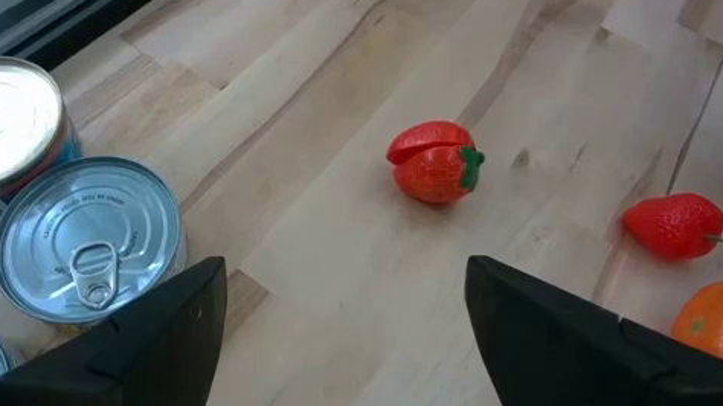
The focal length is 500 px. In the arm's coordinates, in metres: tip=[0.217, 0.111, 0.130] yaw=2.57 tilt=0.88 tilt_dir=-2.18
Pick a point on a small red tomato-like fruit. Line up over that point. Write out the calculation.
Small red tomato-like fruit: at (441, 132)
Going straight down, the gripper lands at: (313, 383)
Gap right in the image ≈ 0.068 m
Gap up in the image ≈ 0.122 m
Image right, in the arm's axes = (cos(yaw), sin(yaw)) = (cos(2.57), sin(2.57)) = (-0.841, 0.541)
Image up, in the arm's axes = (-sin(yaw), cos(yaw)) = (-0.541, -0.841)
Move = gap right × image right + gap up × image up = 0.068 × (-0.841, 0.541) + 0.122 × (-0.541, -0.841) = (-0.123, -0.066) m
Goal = tip + move = (0.217, 0.111) + (-0.123, -0.066) = (0.094, 0.045) m
Distance to move = √((-0.123)² + (-0.066)²) = 0.140 m
Already lined up (within 0.02 m)? 0.140 ≥ 0.02, so no
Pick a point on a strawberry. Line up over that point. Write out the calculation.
Strawberry: at (671, 222)
Going straight down, the gripper lands at: (313, 383)
Gap right in the image ≈ 0.190 m
Gap up in the image ≈ 0.077 m
Image right, in the arm's axes = (cos(yaw), sin(yaw)) = (cos(2.57), sin(2.57)) = (-0.841, 0.541)
Image up, in the arm's axes = (-sin(yaw), cos(yaw)) = (-0.541, -0.841)
Move = gap right × image right + gap up × image up = 0.190 × (-0.841, 0.541) + 0.077 × (-0.541, -0.841) = (-0.201, 0.038) m
Goal = tip + move = (0.217, 0.111) + (-0.201, 0.038) = (0.016, 0.149) m
Distance to move = √((-0.201)² + 0.038²) = 0.205 m
Already lined up (within 0.02 m)? 0.205 ≥ 0.02, so no
